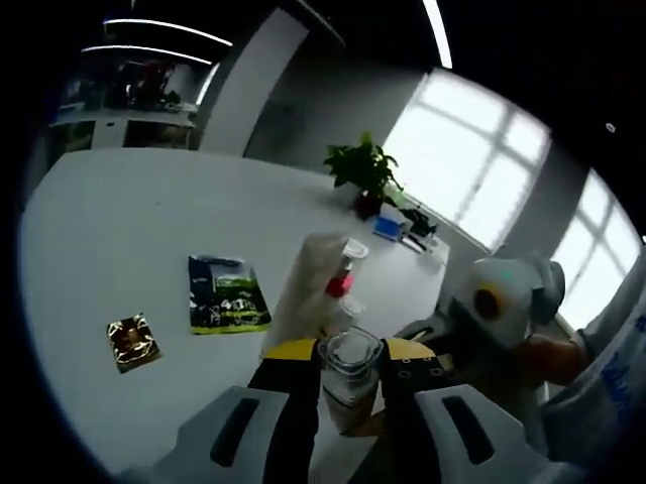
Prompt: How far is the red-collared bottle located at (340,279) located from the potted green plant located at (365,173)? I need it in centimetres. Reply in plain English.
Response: It's about 85.5 centimetres.

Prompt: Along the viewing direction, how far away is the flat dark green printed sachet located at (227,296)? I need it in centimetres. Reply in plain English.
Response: The camera is 27.0 centimetres from the flat dark green printed sachet located at (227,296).

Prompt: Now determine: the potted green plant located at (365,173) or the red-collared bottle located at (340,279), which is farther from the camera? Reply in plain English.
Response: That's the potted green plant.

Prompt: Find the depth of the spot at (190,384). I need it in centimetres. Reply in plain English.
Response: I'd estimate 14.3 centimetres.

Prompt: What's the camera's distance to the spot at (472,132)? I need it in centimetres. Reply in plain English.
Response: It's 183.6 centimetres away.

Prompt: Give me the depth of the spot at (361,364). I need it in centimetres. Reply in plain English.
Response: It's roughly 9.7 centimetres from the lens.

